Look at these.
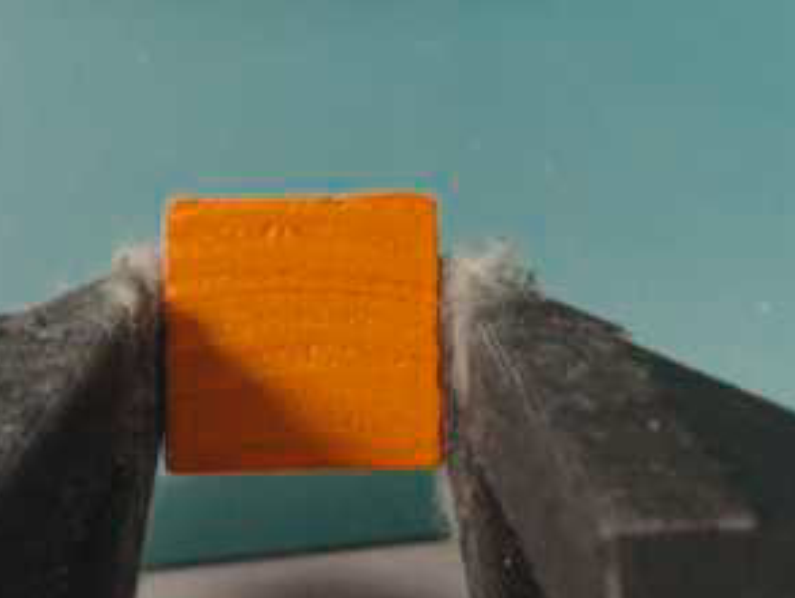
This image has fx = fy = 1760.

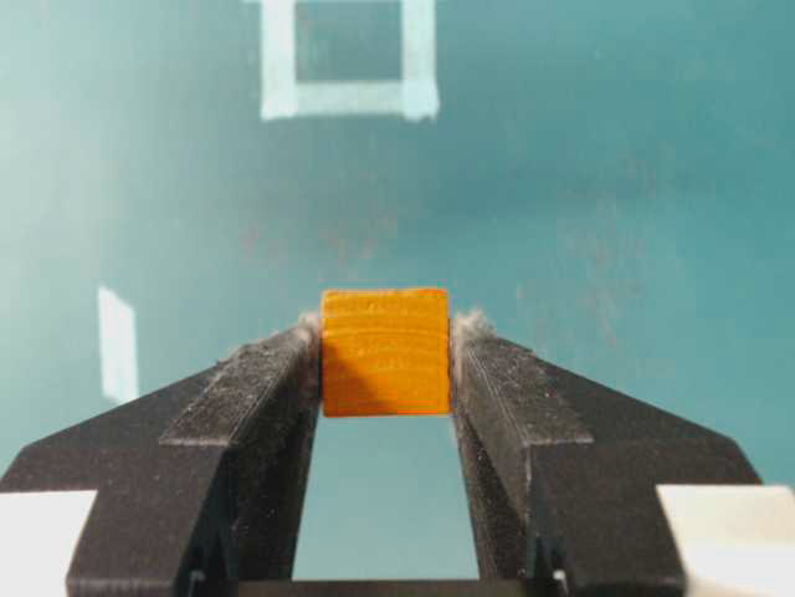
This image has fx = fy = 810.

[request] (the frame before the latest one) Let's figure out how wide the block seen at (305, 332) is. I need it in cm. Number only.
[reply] 2
